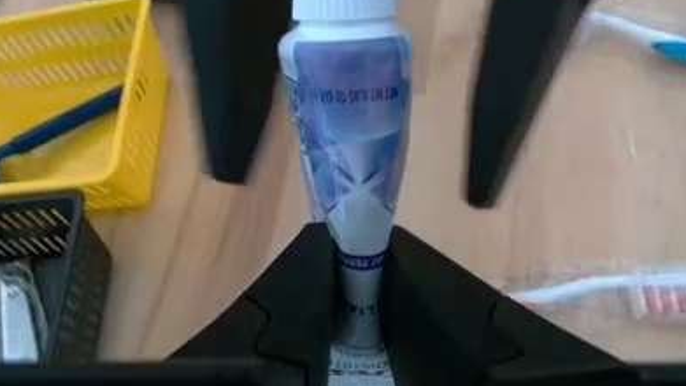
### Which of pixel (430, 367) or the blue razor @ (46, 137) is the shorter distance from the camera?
Pixel (430, 367), by the look of it.

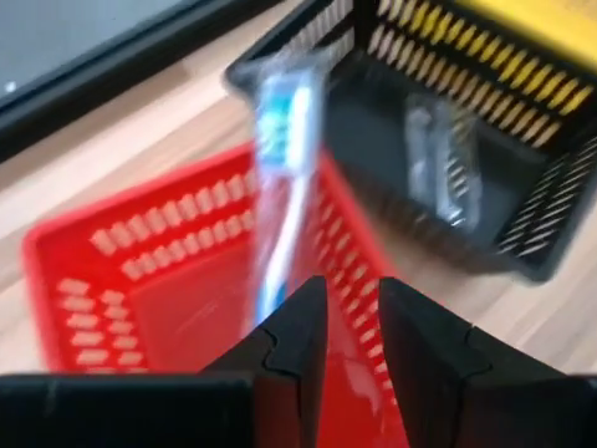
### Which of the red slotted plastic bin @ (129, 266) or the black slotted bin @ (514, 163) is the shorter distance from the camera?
The red slotted plastic bin, by the look of it.

